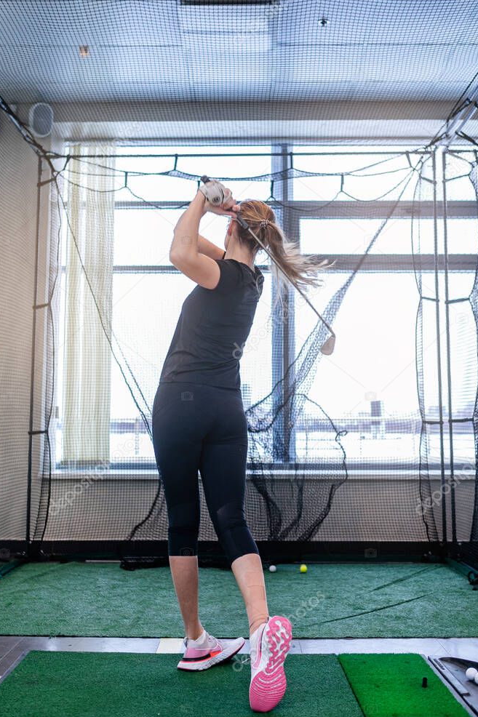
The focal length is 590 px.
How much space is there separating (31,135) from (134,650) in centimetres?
286

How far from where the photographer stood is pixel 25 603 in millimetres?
2555

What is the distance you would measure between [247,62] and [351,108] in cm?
82

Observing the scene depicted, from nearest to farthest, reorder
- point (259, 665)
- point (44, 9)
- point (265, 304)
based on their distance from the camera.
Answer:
1. point (259, 665)
2. point (44, 9)
3. point (265, 304)

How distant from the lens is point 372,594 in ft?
8.90

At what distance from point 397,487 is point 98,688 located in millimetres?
2439

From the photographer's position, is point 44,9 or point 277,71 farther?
point 277,71

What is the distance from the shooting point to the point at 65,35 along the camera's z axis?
3.30 meters

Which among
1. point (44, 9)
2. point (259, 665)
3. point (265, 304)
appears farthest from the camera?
point (265, 304)

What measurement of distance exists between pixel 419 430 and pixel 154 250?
6.48 ft

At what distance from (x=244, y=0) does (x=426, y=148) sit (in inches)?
51.8

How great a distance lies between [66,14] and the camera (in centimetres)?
307

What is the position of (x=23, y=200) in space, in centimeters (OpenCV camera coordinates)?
(-139, -102, 383)

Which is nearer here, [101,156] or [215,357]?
[215,357]

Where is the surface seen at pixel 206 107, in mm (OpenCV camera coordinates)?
(-215, -1681, 3989)

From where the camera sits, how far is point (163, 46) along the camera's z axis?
3.43 meters

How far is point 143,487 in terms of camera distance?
3697mm

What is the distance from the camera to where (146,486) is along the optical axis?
3.70m

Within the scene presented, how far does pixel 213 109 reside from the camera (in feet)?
13.1

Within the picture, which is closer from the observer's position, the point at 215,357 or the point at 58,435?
the point at 215,357

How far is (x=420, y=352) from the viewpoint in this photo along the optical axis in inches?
139

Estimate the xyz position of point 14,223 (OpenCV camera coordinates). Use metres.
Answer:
(-1.42, -0.85, 3.76)

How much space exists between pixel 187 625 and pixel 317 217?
2580 millimetres
